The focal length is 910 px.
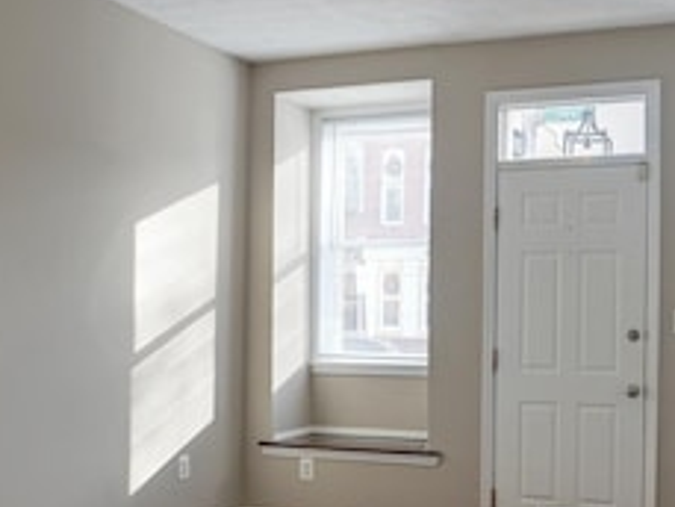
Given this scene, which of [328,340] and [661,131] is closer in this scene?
[661,131]

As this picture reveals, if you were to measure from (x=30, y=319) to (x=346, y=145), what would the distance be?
2370 mm

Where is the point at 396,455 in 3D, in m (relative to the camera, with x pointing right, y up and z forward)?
(0.33, -1.11, 4.90)

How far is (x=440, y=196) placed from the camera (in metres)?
4.93

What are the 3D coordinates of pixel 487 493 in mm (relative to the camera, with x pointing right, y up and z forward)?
(798, -1271, 4639)

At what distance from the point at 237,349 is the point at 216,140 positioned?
1172 mm

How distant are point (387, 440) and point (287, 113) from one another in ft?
6.61

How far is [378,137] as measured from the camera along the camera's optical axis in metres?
5.69

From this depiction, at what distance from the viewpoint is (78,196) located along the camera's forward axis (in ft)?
14.1

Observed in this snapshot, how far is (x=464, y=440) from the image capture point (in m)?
4.75

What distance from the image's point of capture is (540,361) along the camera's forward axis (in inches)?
180

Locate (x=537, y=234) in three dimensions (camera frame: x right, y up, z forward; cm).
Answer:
(105, 10, 464)

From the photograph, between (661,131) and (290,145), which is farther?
(290,145)

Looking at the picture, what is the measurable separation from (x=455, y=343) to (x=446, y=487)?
78 centimetres

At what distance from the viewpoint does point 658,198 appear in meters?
4.36

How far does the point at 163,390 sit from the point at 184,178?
1100 mm

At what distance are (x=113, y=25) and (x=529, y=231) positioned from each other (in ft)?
7.21

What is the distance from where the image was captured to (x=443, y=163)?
493 centimetres

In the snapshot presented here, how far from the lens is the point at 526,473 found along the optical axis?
4565mm

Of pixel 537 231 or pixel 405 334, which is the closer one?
pixel 537 231

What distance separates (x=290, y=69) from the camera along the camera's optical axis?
545cm
